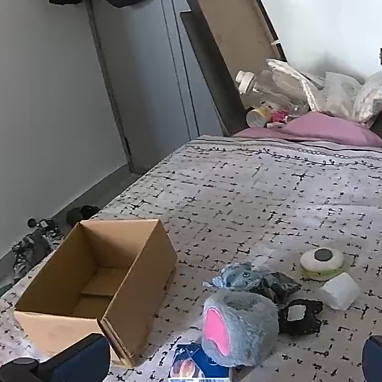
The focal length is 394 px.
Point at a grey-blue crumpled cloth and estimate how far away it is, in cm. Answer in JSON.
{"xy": [242, 277], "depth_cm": 48.1}
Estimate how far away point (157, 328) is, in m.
0.53
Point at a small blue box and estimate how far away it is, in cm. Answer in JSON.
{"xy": [200, 367], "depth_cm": 42.6}
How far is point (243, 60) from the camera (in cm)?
115.0
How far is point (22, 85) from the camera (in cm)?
141.8
